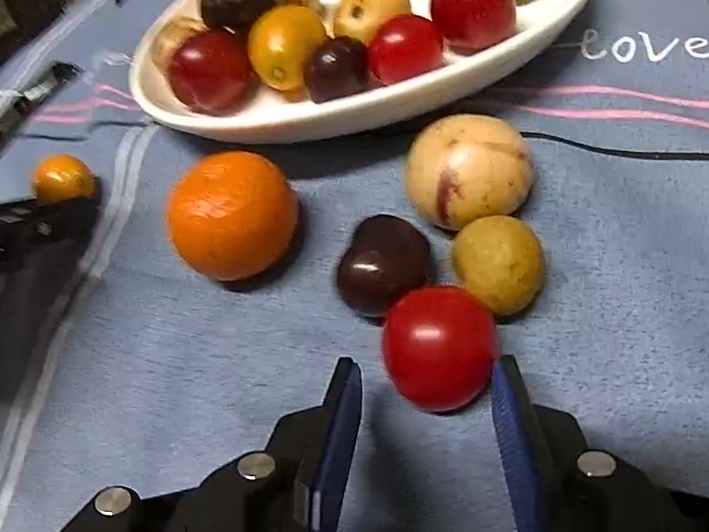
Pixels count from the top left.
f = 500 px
Prompt: If the robot grabbed at the view's centre and missed the yellow-green fruit located at (x=498, y=265), which way should the next attempt move, left or right?
Response: Right.

Prompt: If the arm adds an item to the right end of the row formed by the yellow-green fruit located at (x=498, y=265) and the dark plum, which one does it go next to, the yellow-green fruit located at (x=498, y=265) or the dark plum?
Response: The yellow-green fruit.

